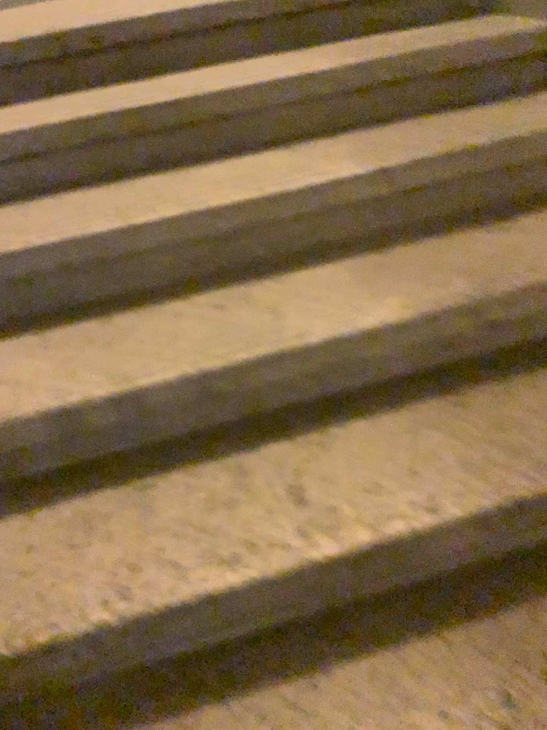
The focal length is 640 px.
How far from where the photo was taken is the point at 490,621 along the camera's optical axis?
0.95m

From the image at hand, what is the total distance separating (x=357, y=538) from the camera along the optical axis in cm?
94

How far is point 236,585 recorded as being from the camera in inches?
35.6

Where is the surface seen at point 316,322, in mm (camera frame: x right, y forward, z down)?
(77, 1149, -77)

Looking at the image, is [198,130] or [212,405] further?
[198,130]

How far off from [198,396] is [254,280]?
1.10 ft

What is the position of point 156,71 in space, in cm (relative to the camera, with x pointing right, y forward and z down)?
(-32, 174, -80)

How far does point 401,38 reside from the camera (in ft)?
5.44

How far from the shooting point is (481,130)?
1451 millimetres

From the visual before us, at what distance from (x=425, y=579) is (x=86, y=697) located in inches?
21.1

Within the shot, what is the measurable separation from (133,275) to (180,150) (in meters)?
0.40

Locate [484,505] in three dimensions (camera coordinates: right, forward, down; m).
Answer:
(0.32, 0.96, 0.21)

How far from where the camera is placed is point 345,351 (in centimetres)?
115

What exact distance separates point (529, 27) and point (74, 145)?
117cm

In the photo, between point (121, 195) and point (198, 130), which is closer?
point (121, 195)

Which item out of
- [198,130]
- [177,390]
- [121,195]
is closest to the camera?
[177,390]

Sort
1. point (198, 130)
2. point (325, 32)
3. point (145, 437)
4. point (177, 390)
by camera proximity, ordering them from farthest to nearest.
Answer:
point (325, 32) > point (198, 130) > point (145, 437) > point (177, 390)

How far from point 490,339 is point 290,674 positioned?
2.35 feet

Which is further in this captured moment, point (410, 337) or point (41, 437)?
point (410, 337)

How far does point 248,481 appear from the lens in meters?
1.05

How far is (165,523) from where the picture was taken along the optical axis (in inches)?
39.3

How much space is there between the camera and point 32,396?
1.07m

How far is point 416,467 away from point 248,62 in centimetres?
118
